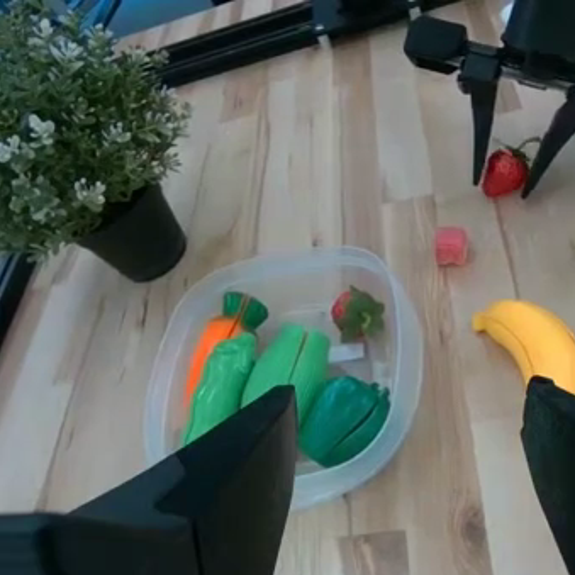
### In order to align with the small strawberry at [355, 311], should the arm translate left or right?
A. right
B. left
B

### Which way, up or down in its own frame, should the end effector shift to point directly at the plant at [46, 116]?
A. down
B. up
B

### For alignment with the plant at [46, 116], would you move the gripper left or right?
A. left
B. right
A

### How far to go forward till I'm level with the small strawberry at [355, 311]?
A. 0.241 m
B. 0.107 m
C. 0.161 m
A

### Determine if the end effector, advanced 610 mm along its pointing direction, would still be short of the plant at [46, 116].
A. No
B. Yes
A

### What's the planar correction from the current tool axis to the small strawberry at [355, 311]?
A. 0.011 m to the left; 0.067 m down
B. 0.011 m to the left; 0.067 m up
A

